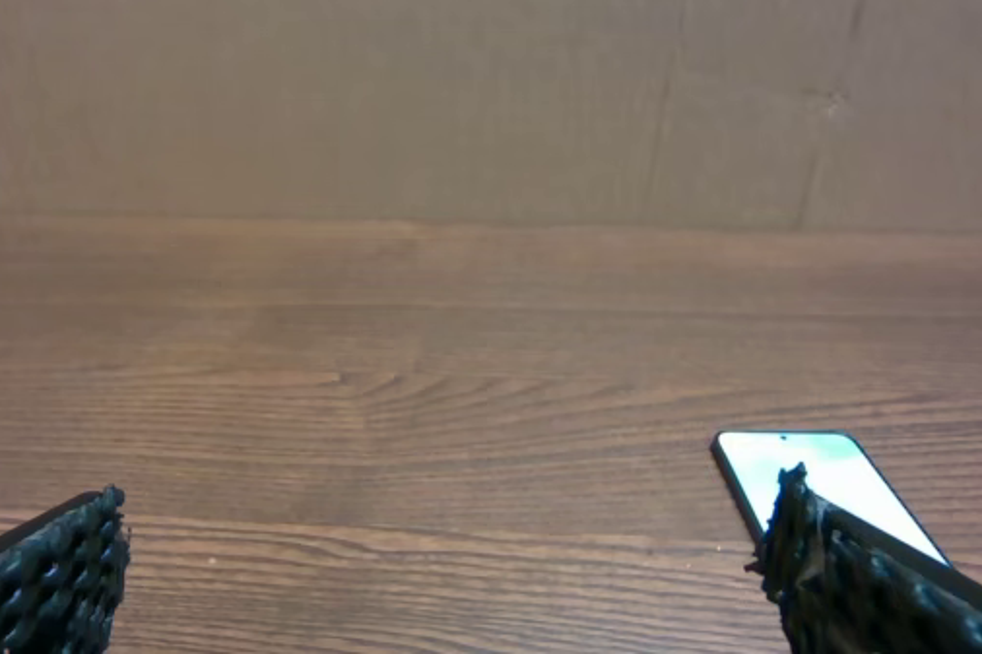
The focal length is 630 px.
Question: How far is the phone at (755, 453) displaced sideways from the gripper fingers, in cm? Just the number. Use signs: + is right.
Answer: 17.5

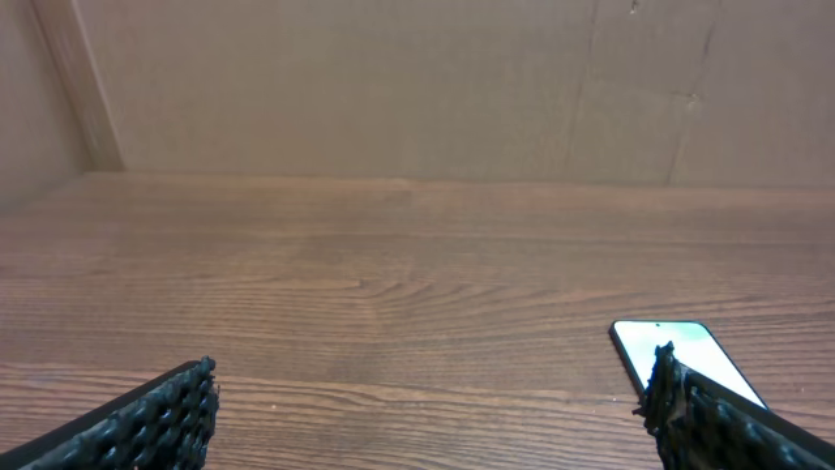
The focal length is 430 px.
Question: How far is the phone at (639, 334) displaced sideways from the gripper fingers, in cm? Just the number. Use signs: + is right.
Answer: 17.6

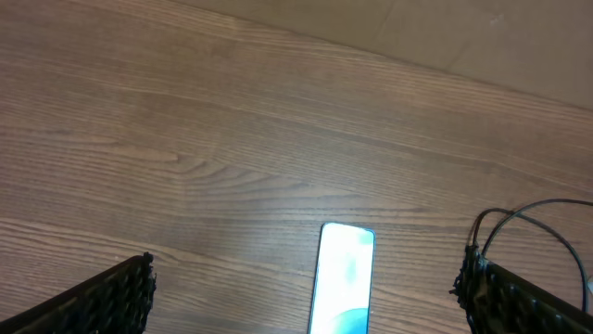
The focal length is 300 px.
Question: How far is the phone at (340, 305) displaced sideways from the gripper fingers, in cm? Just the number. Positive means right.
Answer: 5.6

